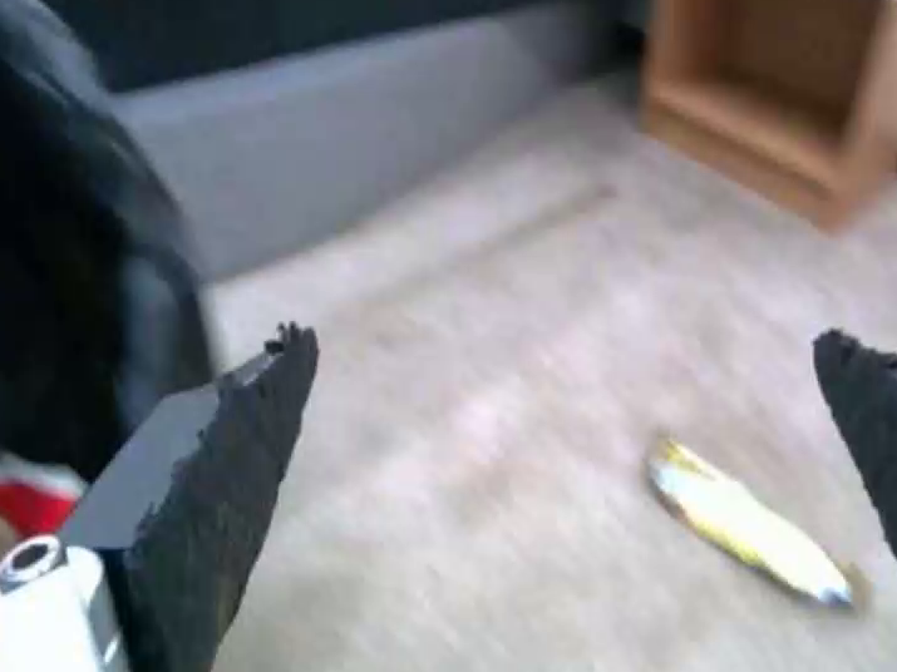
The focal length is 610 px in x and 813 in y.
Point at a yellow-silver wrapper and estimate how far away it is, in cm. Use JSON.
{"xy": [748, 522], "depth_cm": 57.6}
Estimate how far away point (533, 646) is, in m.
0.499
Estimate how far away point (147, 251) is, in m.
0.227
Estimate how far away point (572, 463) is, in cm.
63.1
